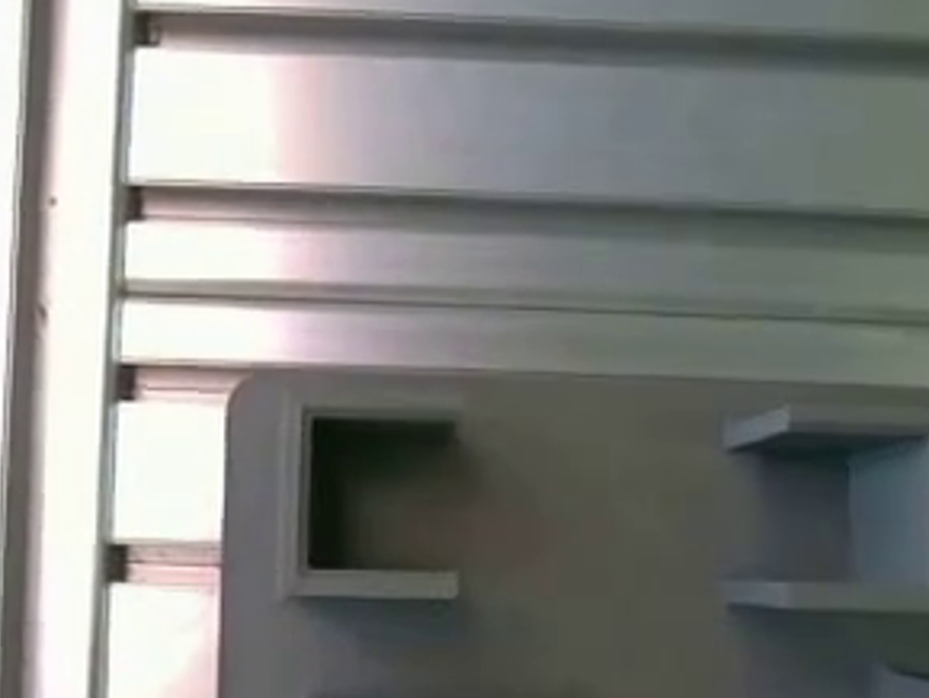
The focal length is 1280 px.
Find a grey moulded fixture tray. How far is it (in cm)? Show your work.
Position in the image: (860, 478)
Opposite edges: (840, 408), (840, 609)
Apparent size = 609 - 408 = 201 px
Physical size ≈ 3.8 cm
Depth = focal length · physical size / apparent size = 1280 · 3.8 / 201 = 24.2 cm
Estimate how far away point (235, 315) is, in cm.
28.2
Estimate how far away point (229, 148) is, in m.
0.283
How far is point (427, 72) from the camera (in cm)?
28.3
